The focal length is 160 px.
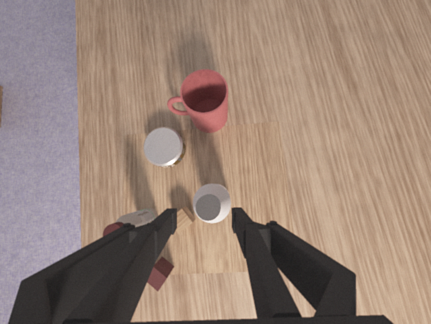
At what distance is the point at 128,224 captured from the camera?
0.10 meters

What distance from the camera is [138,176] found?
36.3 cm

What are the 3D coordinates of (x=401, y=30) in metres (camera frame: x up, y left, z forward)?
(0.303, -0.429, 0.370)

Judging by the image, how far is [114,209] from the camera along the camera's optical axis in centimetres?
35.6

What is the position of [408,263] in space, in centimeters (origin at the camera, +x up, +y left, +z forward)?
(-19.3, -36.8, 30.4)

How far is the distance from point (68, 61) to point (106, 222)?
1.73 meters

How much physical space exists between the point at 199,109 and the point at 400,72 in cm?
45.5

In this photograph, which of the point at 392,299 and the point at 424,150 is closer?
the point at 392,299

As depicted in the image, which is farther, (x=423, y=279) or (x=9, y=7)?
(x=9, y=7)

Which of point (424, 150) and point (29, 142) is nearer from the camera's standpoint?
point (424, 150)

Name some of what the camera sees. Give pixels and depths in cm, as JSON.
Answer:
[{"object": "can", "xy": [164, 147], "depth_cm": 33.2}, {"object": "bottle", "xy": [212, 203], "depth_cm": 18.9}, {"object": "mug", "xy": [203, 99], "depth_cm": 37.1}, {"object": "block", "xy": [183, 219], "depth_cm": 31.0}]

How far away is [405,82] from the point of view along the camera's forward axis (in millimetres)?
353

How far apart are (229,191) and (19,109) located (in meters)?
1.99

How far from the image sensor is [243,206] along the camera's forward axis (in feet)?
1.11

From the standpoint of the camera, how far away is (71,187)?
1.20 meters

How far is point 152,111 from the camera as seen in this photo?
0.38m

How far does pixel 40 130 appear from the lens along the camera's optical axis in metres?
1.28

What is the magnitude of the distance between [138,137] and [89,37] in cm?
31.8
